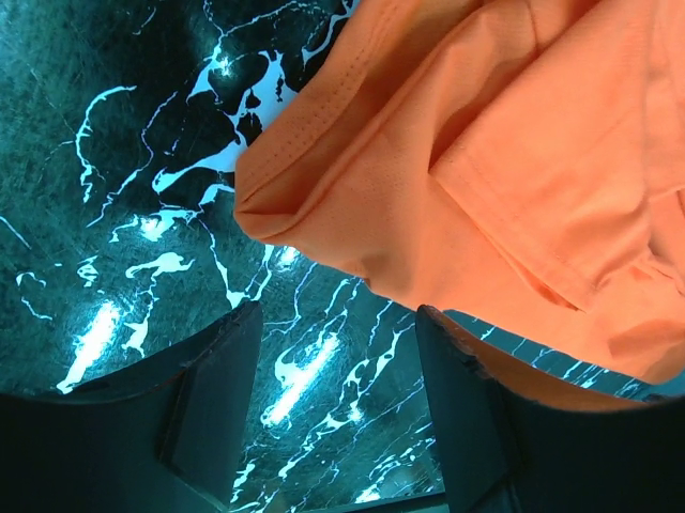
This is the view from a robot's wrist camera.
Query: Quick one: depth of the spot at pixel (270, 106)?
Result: 13.4 centimetres.
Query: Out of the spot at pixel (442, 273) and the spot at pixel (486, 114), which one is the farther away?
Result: The spot at pixel (442, 273).
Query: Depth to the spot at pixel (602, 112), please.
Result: 15.7 centimetres.
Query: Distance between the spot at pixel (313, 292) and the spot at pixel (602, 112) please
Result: 13.9 centimetres.
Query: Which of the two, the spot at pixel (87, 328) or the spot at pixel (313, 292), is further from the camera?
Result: The spot at pixel (313, 292).
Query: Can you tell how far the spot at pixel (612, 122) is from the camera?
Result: 16.2 centimetres.
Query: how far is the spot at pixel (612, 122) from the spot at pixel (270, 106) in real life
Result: 13.2 centimetres.
